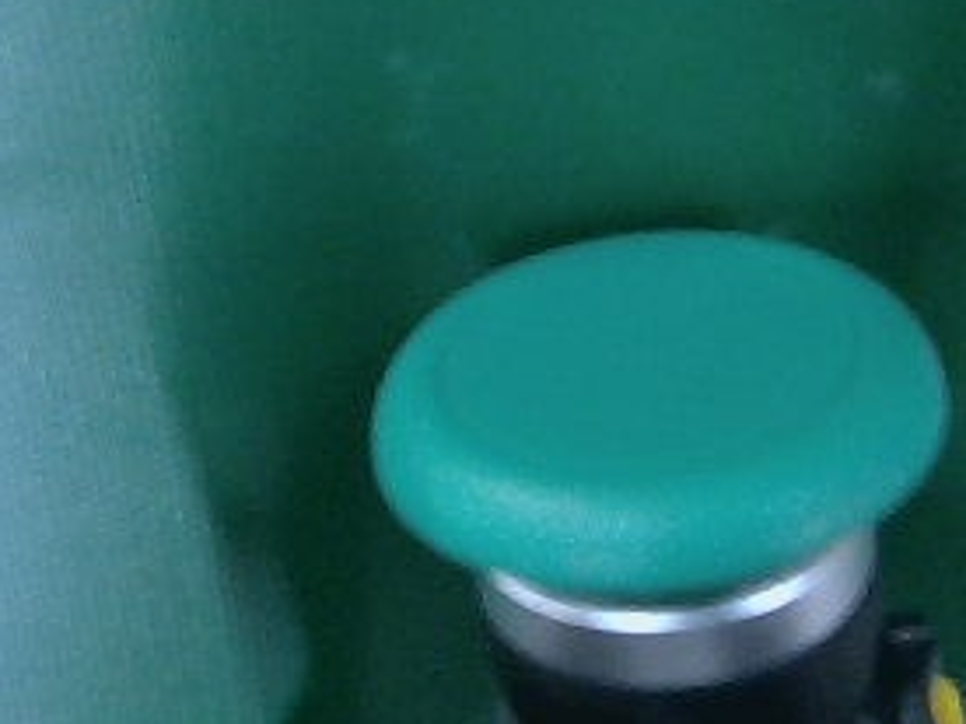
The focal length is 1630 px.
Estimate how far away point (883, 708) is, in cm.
12.9
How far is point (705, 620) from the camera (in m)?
0.11
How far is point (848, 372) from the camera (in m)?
0.11
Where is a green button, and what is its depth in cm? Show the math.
Location: (642, 417)
Edges: (376, 416), (946, 416)
Apparent size = 946 - 376 = 570 px
Actual size: about 4.0 cm
Depth = focal length * actual size / apparent size = 1630 * 4.0 / 570 = 11.4 cm
